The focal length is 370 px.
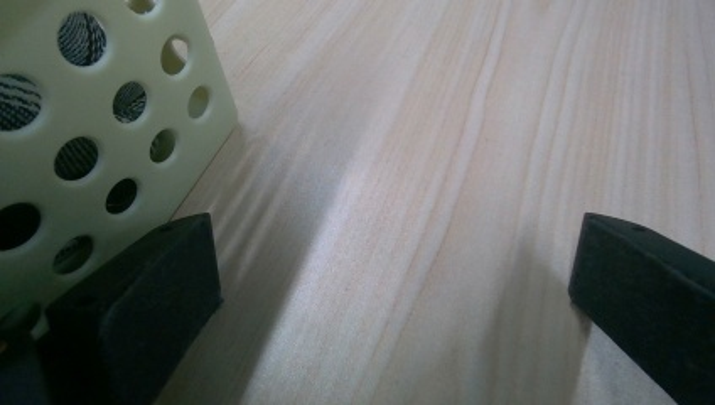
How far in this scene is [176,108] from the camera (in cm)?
9.2

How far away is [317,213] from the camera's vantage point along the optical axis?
108 mm

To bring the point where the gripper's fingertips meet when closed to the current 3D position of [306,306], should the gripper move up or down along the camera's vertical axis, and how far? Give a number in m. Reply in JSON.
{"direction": "down", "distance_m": 0.019}

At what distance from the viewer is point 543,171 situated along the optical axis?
11.5cm

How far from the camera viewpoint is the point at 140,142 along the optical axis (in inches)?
3.35

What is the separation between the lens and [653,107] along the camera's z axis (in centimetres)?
12.8

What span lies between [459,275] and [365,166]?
4.3cm

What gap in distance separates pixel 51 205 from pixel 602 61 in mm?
173

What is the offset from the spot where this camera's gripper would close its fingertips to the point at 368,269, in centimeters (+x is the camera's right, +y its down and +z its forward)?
(-0.7, 1.1, -1.3)

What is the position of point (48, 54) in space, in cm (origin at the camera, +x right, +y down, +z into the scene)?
(-5.1, -2.5, 6.0)

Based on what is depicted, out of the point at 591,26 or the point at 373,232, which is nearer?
the point at 373,232

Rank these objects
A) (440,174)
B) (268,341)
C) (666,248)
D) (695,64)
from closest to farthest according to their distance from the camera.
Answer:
1. (666,248)
2. (268,341)
3. (440,174)
4. (695,64)

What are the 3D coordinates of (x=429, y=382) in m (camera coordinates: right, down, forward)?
(0.017, 0.043, 0.087)

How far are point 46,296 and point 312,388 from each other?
0.057m

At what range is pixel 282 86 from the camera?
0.130 meters

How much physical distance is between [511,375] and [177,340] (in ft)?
0.249

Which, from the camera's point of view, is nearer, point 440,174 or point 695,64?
point 440,174

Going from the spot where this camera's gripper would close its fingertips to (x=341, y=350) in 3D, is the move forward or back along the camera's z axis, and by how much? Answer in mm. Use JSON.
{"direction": "back", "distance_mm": 23}

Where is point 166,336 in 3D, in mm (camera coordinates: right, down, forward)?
(-35, 24, 66)

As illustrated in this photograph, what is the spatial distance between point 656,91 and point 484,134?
69mm

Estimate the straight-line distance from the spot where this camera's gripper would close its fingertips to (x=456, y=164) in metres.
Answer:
0.029

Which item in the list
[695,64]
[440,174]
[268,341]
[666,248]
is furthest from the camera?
[695,64]

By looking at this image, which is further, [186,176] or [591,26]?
[591,26]

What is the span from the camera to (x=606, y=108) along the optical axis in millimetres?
127

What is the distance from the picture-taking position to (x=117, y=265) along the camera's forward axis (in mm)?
63

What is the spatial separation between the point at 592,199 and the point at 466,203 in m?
0.039

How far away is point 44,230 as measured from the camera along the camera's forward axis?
0.066 metres
